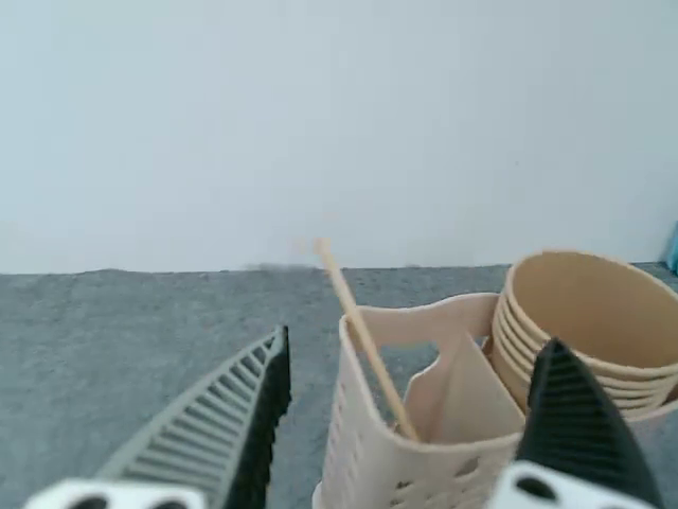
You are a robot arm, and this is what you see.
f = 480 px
depth from camera for the wall @ (339, 118)
Give it in mm. Roughly is fine. Answer: 416 millimeters
How far is the wall @ (339, 118) from the cups @ (593, 312) (mm)? Roughly is fine. Answer: 263 millimeters
Measure how far the point at (227, 39) and the point at (89, 152) are from each other. Give it in mm. Roughly is fine. Answer: 149 millimeters
